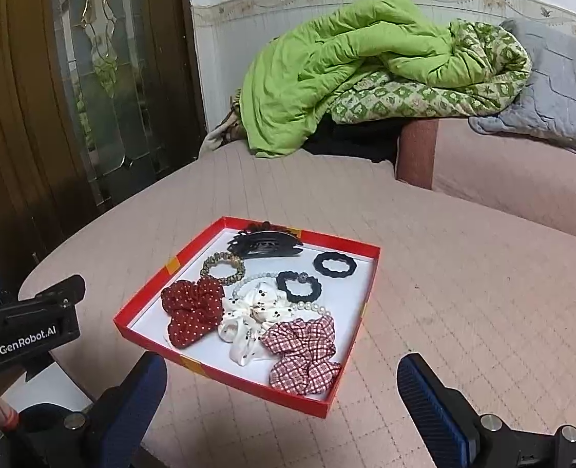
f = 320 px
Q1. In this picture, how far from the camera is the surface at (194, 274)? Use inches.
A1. Somewhere near 17.1in.

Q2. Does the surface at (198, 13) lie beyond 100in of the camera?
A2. no

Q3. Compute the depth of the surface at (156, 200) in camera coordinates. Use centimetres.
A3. Looks like 69.4cm.

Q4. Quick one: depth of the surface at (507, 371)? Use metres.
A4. Close to 0.273m.

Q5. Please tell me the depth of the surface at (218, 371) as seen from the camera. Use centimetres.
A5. Estimated at 27.5cm.

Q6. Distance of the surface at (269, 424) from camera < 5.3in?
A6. no

